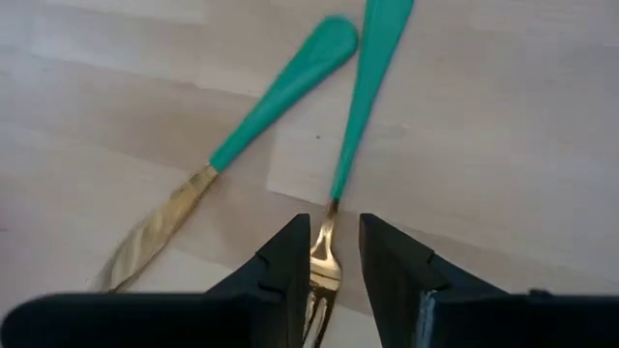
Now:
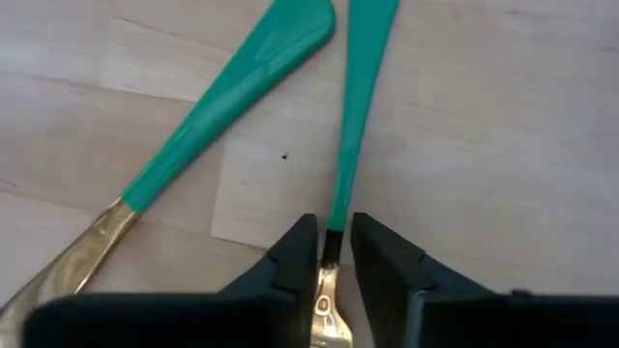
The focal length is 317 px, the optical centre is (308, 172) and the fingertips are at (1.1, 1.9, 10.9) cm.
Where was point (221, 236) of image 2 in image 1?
[275, 190]
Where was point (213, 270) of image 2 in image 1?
[269, 215]
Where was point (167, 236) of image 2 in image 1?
[239, 189]
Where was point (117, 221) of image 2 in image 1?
[202, 180]
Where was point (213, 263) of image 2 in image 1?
[268, 207]
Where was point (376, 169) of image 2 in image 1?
[380, 150]
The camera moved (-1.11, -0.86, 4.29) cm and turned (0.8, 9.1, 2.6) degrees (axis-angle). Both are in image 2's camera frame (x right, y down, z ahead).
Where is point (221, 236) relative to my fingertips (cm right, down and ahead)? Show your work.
Match in image 1: (275, 190)
Lens distortion: small
Corrected for the turn = (275, 190) rotated by (-0.8, -9.1, -2.6) degrees = (224, 198)
Parallax in y = 198 - 236 = -38 px
Pixels from centre = 198 - 172 = 26 px
Depth = (focal length * move down - pixels from centre * move ahead) / parallax = (317 * (-0.86) - 26 * 4.29) / (-38) = (-272.62 - 111.54) / (-38) = -384.16 / (-38) = 10.1 cm
Right of the camera = (x - centre x) * depth / focal length = (221 - 308) * 10.1 / 317 = -2.8 cm
Down from the camera = (y - centre y) * depth / focal length = (236 - 172) * 10.1 / 317 = 2.0 cm
Offset = (right, down, depth) - fingertips = (-2.8, 2.0, 10.1) - (1.1, 1.9, 10.9) = (-3.9, 0.1, -0.8) cm
Between the fingers? maybe
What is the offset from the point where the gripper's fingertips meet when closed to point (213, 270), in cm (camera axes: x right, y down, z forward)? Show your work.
Match in image 1: (269, 215)
Lens distortion: small
Corrected for the turn = (269, 215) rotated by (-0.8, -9.1, -2.6) degrees = (218, 224)
Parallax in y = 224 - 270 = -46 px
Pixels from centre = 224 - 172 = 52 px
Depth = (focal length * move down - pixels from centre * move ahead) / parallax = (317 * (-0.86) - 52 * 4.29) / (-46) = (-272.62 - 223.08) / (-46) = -495.7 / (-46) = 10.8 cm
Right of the camera = (x - centre x) * depth / focal length = (213 - 308) * 10.8 / 317 = -3.2 cm
Down from the camera = (y - centre y) * depth / focal length = (270 - 172) * 10.8 / 317 = 3.3 cm
Offset = (right, down, depth) - fingertips = (-3.2, 3.3, 10.8) - (1.1, 1.9, 10.9) = (-4.3, 1.4, -0.1) cm
Between the fingers? maybe
